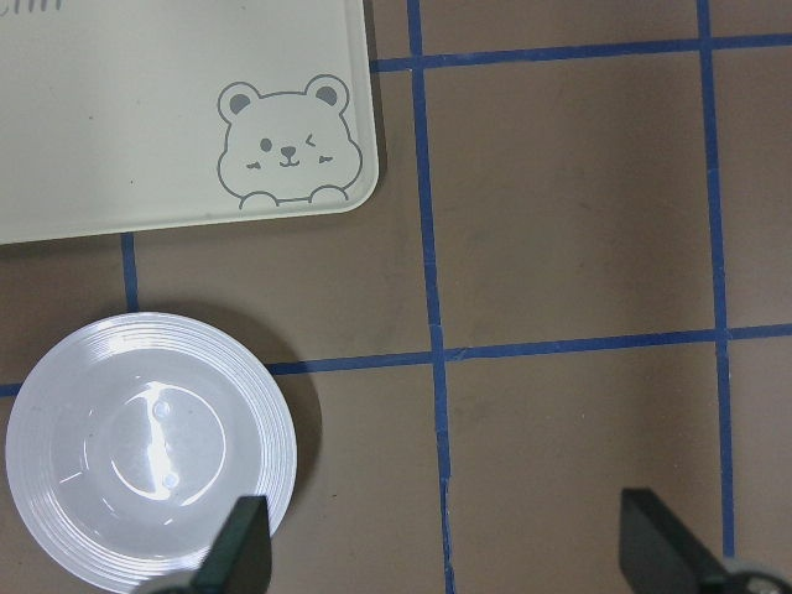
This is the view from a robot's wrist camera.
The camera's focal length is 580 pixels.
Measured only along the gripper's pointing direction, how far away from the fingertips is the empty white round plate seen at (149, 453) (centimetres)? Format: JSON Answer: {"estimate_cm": 30.0}
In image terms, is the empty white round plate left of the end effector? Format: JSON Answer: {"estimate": true}
